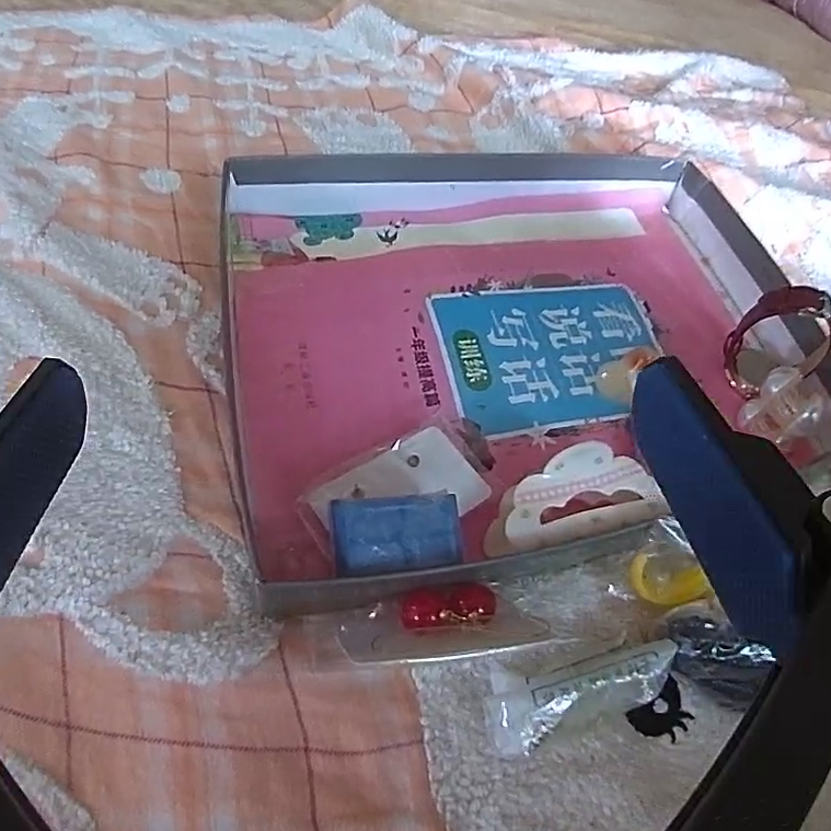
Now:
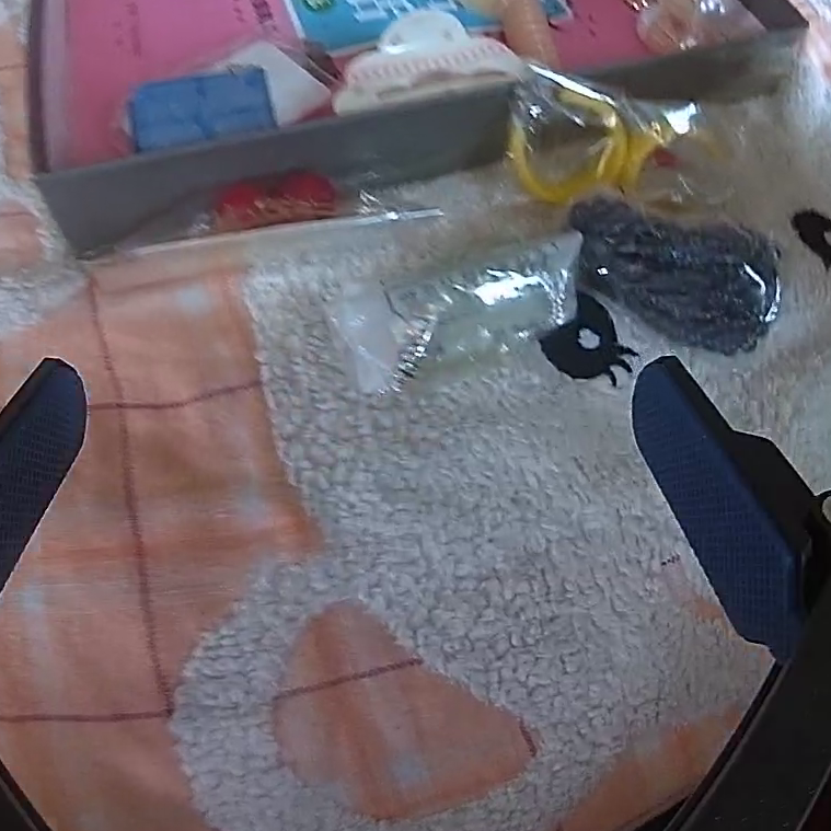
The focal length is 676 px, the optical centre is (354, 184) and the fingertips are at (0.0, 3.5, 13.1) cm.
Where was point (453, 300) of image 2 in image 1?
[578, 694]
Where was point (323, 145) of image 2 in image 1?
[493, 569]
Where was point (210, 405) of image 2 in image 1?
[382, 756]
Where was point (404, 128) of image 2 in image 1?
[556, 554]
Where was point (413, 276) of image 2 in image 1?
[553, 679]
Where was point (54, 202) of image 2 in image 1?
[266, 593]
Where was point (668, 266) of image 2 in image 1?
[737, 664]
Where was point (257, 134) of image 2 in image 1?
[447, 565]
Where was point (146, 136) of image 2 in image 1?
[353, 552]
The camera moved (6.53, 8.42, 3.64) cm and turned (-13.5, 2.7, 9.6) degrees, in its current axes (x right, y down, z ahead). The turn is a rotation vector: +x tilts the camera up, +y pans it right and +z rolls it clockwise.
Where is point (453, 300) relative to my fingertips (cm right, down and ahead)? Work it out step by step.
Match in image 1: (578, 694)
Lens distortion: too large to triangulate
Estimated depth ≈ 17.1 cm
Right of the camera = (x - centre x) * depth / focal length = (453 - 354) * 17.1 / 676 = 2.5 cm
Down from the camera = (y - centre y) * depth / focal length = (300 - 184) * 17.1 / 676 = 2.9 cm
Offset = (right, down, depth) - fingertips = (2.5, 2.9, 17.1) - (0.0, 3.5, 13.1) = (2.5, -0.6, 4.0) cm
Would the fingertips close on that exact spot? no
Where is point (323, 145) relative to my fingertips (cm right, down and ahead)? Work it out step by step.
Match in image 1: (493, 569)
Lens distortion: too large to triangulate
Estimated depth ≈ 19.4 cm
Right of the camera = (x - centre x) * depth / focal length = (323 - 354) * 19.4 / 676 = -0.9 cm
Down from the camera = (y - centre y) * depth / focal length = (145 - 184) * 19.4 / 676 = -1.1 cm
Offset = (right, down, depth) - fingertips = (-0.9, -1.1, 19.4) - (0.0, 3.5, 13.1) = (-0.9, -4.6, 6.3) cm
Would the fingertips close on that exact spot? no
